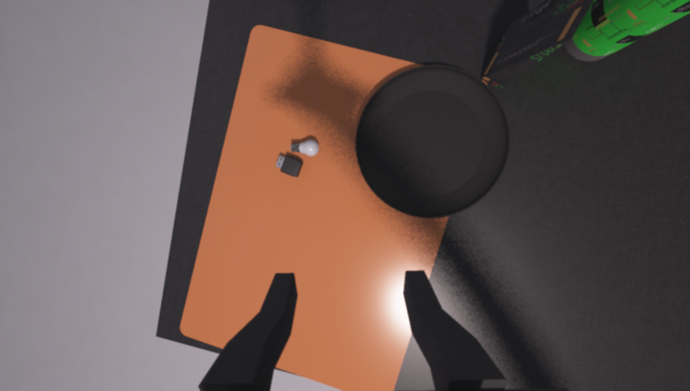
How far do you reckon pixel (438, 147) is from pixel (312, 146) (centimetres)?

About 15.7 centimetres.

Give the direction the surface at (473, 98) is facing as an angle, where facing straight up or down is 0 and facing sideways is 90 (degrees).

About 20 deg.

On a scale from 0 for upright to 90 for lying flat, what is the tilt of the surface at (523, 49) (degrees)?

About 12 deg.

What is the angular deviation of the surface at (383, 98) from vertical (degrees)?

About 65 deg.

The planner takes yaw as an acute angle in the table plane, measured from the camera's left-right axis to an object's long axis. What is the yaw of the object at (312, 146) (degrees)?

About 1 deg.

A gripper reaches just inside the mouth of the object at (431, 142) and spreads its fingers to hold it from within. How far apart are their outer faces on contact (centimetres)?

About 17.7 centimetres.

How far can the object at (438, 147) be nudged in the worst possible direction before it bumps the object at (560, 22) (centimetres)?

About 0.9 centimetres.

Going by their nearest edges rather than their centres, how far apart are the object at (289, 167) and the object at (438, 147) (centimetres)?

About 7.1 centimetres.

